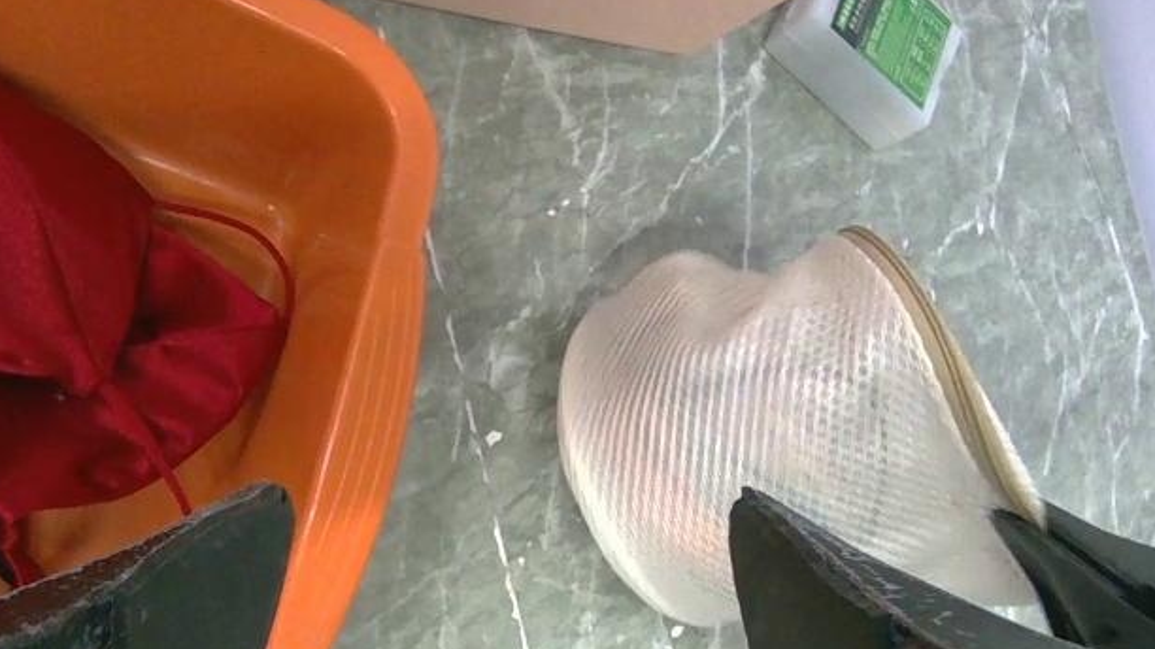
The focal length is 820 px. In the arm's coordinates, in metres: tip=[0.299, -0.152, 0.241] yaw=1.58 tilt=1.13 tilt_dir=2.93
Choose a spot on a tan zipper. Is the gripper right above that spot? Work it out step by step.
Tan zipper: pixel (961, 389)
Spot straight below the gripper: (358, 522)
Error right in the picture ≈ 0.181 m
Error up in the picture ≈ 0.047 m
Picture right, in the arm's axes = (cos(yaw), sin(yaw)) = (cos(1.58), sin(1.58)) = (-0.009, 1.000)
Picture up, in the arm's axes = (-sin(yaw), cos(yaw)) = (-1.000, -0.009)
Move = error right * picture right + error up * picture up = 0.181 * (-0.009, 1.000) + 0.047 * (-1.000, -0.009) = (-0.049, 0.181) m
New position = tip + move = (0.299, -0.152) + (-0.049, 0.181) = (0.250, 0.029) m
Distance to move = sqrt((-0.049)^2 + 0.181^2) = 0.188 m
Lined up (within 0.02 m)? 0.188 >= 0.02, so no
